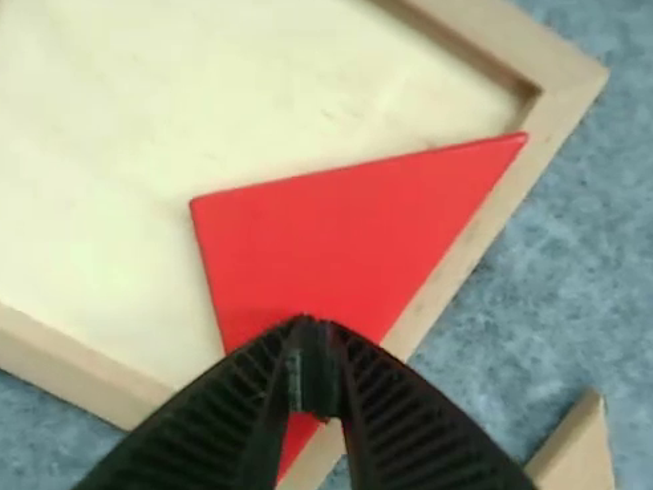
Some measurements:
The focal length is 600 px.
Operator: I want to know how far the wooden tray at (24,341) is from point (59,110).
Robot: 2.0 in
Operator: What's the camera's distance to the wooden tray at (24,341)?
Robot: 5.4 in
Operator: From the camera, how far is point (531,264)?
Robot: 5.3 in
